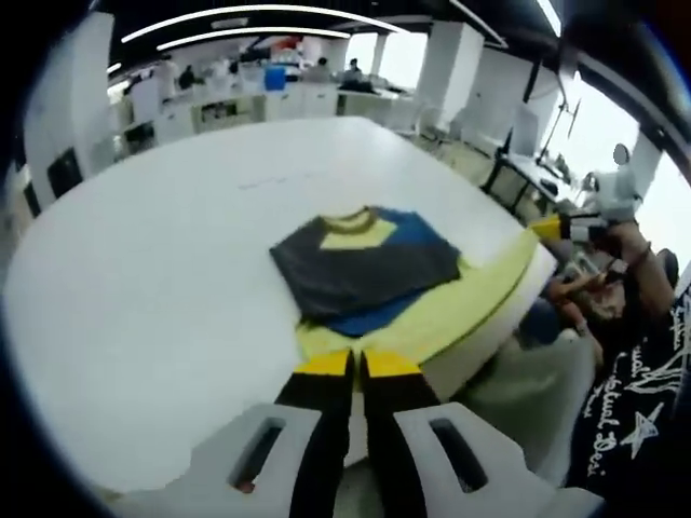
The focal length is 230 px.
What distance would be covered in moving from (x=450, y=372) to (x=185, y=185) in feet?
2.358

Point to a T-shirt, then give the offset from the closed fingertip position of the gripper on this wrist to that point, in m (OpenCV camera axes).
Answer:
(362, 264), offset (0.015, -0.033, 0.250)

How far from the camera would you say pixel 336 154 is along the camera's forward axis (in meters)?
0.688

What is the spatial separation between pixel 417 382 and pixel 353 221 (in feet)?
1.276

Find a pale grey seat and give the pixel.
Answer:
(507,389)

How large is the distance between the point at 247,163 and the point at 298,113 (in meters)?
1.898

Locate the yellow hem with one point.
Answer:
[475,302]

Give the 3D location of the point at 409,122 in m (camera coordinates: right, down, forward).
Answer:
(0.664, -1.583, 2.379)

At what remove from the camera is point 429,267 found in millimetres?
396

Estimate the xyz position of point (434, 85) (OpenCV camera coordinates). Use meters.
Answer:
(1.541, -3.240, 3.341)

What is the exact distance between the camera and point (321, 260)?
0.363 m

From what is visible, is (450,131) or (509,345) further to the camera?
(450,131)

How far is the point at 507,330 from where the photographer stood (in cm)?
32.4

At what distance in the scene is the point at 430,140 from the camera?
3211 mm

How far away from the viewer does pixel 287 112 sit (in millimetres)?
1952

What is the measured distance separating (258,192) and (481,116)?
16.319 feet

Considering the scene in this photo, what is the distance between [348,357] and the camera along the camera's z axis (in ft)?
0.355

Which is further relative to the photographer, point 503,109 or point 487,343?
point 503,109

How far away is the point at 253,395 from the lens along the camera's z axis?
212 mm

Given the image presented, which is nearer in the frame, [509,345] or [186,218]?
[509,345]

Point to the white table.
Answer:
[140, 271]
